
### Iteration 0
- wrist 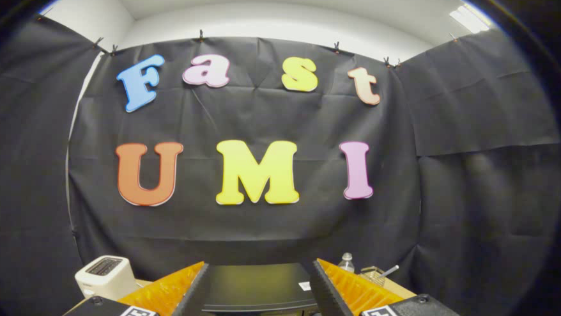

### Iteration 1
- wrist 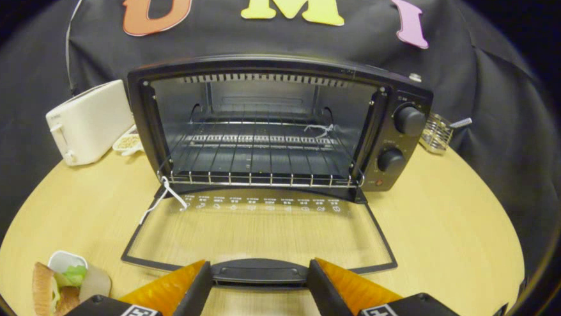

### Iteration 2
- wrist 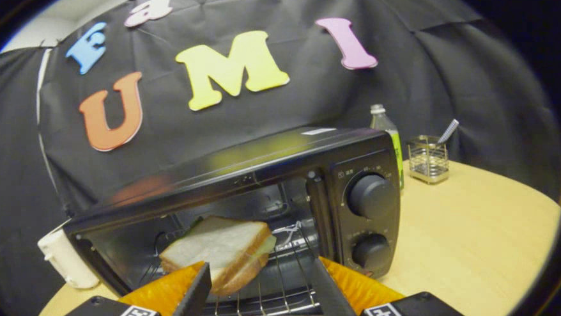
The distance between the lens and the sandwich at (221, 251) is 169 mm.
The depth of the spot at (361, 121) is 644 mm.
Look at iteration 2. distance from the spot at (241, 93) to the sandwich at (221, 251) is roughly 551 mm
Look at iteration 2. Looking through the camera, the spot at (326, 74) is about 626 mm away.
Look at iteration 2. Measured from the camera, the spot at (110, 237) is 151 mm away.
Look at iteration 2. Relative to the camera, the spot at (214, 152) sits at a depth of 593 mm.
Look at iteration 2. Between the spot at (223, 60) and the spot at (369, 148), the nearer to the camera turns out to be the spot at (369, 148).
